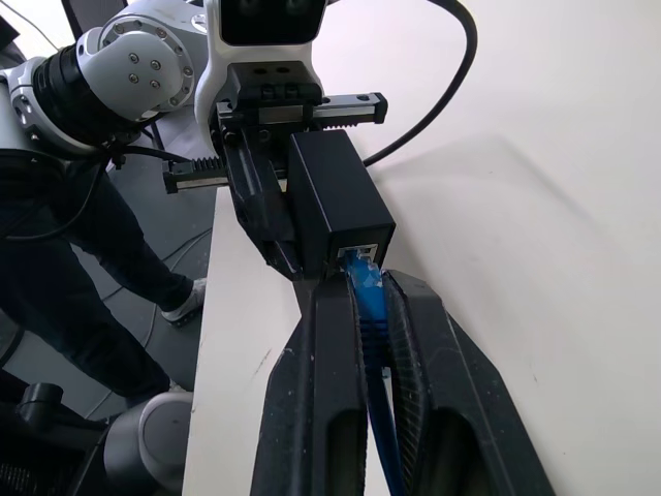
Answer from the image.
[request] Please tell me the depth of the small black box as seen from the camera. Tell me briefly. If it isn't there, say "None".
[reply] That's 117 mm.
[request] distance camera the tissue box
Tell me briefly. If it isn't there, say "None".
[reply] None
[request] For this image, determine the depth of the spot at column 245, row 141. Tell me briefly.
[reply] Looks like 155 mm.
